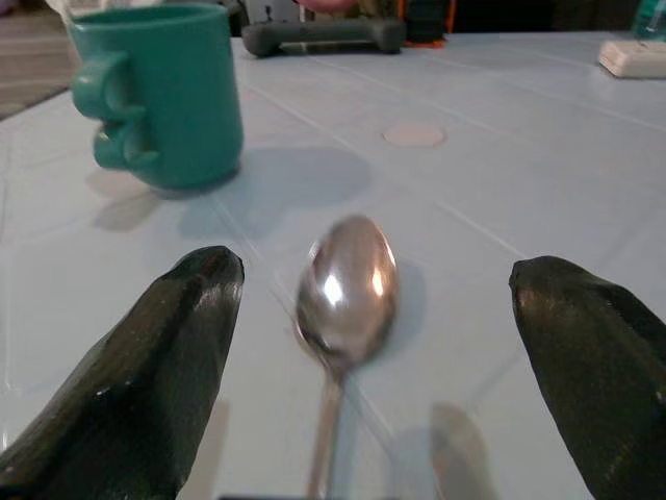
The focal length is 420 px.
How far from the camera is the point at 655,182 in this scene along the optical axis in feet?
0.82

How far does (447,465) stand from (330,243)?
0.09m

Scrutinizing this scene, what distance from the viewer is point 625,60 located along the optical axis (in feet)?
1.32

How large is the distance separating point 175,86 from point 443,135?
19.2 cm

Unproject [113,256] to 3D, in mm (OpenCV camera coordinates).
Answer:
(-109, 6, 205)

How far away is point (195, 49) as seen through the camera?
203 mm

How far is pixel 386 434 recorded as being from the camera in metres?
0.13

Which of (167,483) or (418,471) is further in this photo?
(418,471)

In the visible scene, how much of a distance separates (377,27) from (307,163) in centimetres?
28.4

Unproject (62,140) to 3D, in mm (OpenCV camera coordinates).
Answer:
(-216, -82, 330)

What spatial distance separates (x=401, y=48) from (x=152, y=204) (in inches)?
16.14

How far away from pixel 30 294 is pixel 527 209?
25.0 centimetres

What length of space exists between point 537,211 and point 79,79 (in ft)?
0.76

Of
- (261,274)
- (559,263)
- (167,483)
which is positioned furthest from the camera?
(261,274)

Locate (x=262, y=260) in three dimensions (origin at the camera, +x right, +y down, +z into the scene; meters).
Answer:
(-0.034, 0.008, 0.199)

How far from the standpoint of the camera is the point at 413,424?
134 mm

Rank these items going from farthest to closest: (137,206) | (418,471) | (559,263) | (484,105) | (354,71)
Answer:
(354,71)
(484,105)
(137,206)
(418,471)
(559,263)

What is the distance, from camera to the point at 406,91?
0.40 meters

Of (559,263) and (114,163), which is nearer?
(559,263)

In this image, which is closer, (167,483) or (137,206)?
(167,483)

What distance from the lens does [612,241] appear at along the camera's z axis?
0.676 ft

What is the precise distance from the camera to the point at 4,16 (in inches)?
34.47

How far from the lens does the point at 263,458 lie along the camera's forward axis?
125 millimetres
